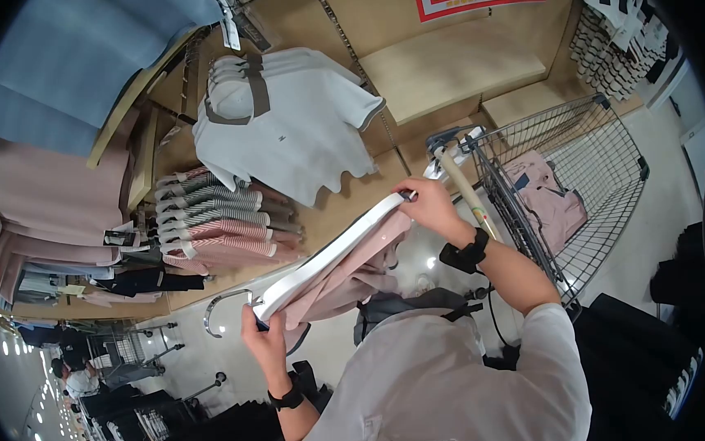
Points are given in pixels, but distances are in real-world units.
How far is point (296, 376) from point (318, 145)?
706 millimetres

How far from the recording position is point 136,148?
0.514 metres

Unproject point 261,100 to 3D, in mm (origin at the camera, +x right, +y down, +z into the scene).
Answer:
(-220, -295, 539)

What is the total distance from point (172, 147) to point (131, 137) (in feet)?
0.945

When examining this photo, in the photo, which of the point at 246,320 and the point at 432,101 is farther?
the point at 432,101

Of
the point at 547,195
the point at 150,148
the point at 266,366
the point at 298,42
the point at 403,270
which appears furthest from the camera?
the point at 403,270

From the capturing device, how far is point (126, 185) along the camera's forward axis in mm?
473

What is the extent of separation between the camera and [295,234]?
4.351ft

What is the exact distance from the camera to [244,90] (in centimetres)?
51.1

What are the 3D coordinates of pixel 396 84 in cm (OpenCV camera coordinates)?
(13.5, -40.5, 66.6)

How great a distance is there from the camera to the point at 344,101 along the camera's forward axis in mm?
628

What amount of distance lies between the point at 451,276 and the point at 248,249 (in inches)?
42.18

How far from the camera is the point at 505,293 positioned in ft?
1.128

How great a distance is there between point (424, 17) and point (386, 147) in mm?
795

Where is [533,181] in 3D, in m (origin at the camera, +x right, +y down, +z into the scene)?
(0.721, -0.156, 0.800)

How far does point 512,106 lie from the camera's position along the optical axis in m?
1.099

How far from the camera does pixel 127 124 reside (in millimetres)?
457

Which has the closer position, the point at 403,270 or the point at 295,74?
the point at 295,74

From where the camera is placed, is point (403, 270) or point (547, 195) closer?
point (547, 195)

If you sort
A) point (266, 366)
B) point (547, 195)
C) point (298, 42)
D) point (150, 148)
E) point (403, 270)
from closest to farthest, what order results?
point (266, 366) → point (150, 148) → point (298, 42) → point (547, 195) → point (403, 270)

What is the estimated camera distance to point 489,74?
0.554 m

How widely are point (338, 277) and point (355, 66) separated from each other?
704 millimetres

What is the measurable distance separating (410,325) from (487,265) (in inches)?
7.54
